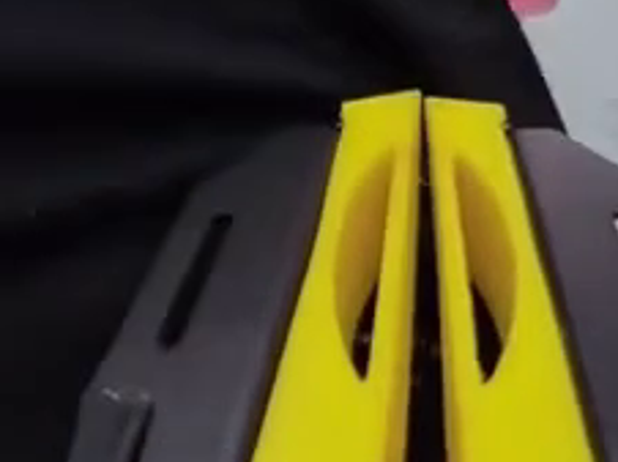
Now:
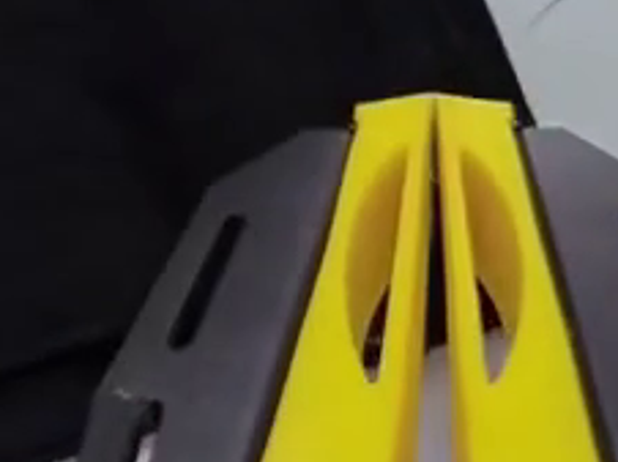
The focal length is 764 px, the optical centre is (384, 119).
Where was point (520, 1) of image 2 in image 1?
out of view
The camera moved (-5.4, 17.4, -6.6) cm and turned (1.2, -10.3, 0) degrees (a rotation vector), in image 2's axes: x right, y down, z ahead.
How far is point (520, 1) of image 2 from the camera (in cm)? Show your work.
Match in image 1: out of view, so can't triangulate
Depth ≈ 22.8 cm
